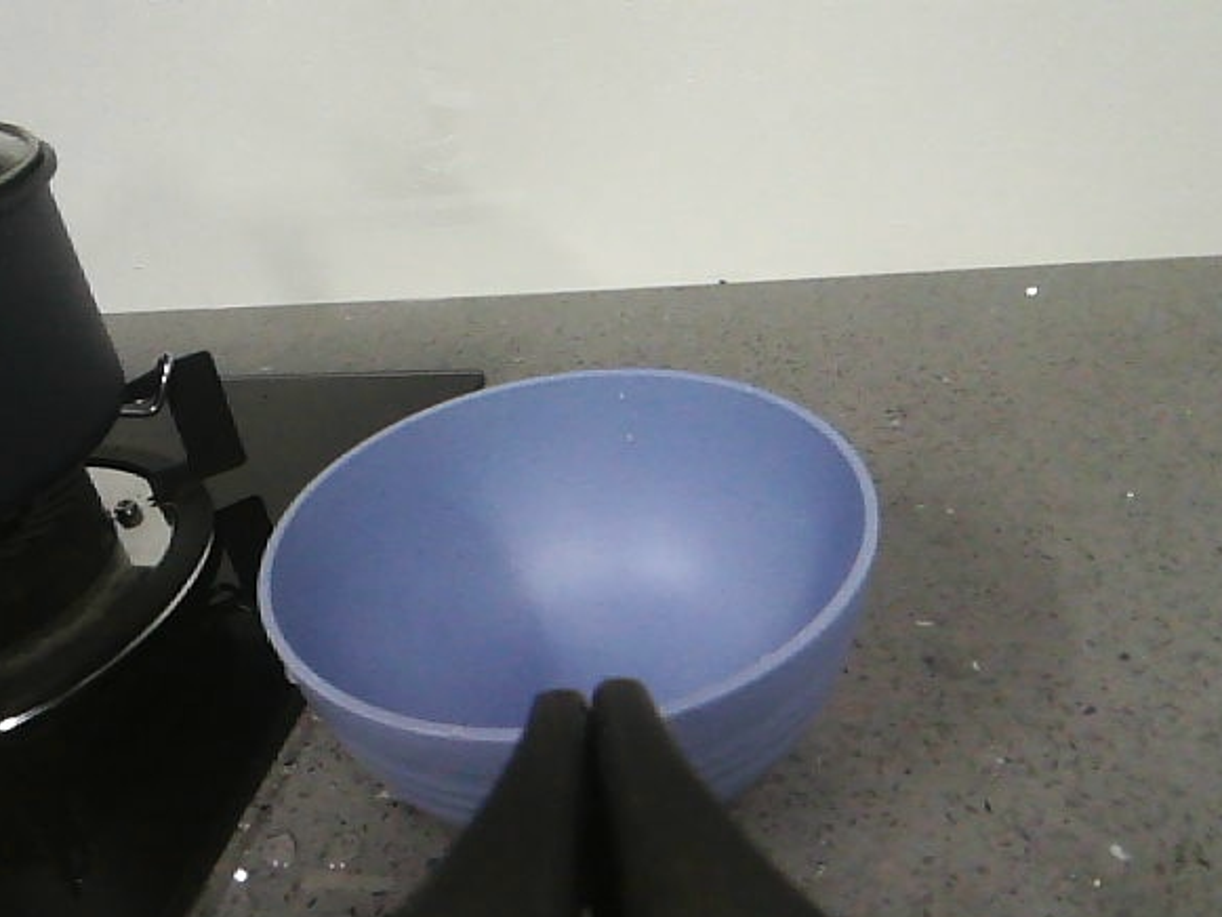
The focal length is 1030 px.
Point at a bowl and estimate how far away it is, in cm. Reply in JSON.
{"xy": [568, 581], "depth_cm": 31.8}
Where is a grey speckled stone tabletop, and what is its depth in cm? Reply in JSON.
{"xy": [1050, 526], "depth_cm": 33.5}
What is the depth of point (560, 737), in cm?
9.8
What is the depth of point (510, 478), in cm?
31.4
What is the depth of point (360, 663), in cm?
26.5
